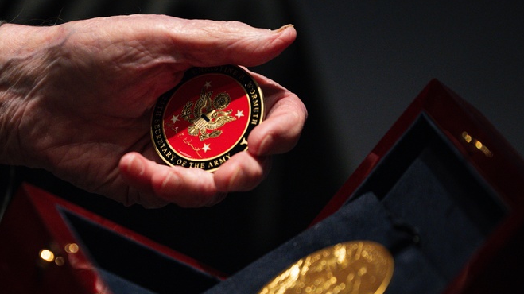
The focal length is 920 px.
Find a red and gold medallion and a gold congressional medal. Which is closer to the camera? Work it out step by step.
Red and gold medallion: pixel (207, 117), depth ≈ 44.3 cm
Gold congressional medal: pixel (324, 283), depth ≈ 36.0 cm
Depths: 36.0 < 44.3
Closer to the camera: gold congressional medal
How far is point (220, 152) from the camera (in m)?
0.434
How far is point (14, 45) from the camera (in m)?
0.475
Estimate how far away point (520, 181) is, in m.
0.316
